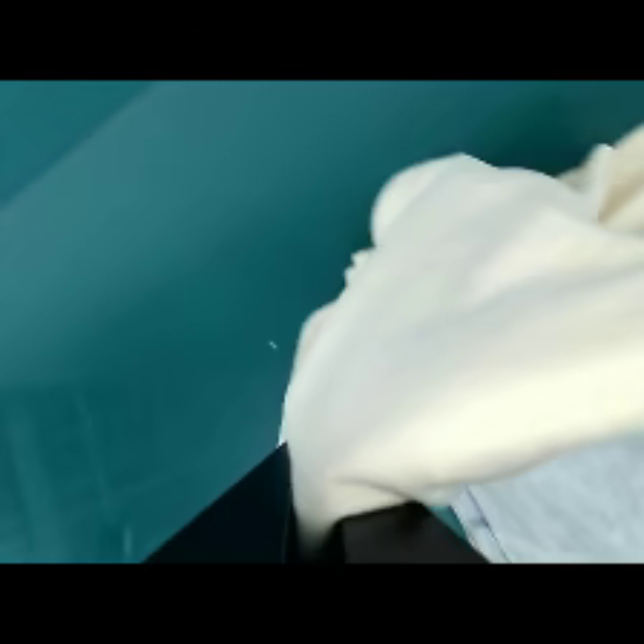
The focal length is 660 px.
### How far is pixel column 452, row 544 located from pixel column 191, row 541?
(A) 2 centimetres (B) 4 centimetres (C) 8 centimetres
B

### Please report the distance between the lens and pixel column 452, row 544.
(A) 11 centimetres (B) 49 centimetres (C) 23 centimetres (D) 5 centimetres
A

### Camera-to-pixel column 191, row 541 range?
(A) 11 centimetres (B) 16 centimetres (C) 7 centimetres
A

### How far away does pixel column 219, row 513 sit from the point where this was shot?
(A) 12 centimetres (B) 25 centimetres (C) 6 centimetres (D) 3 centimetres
A

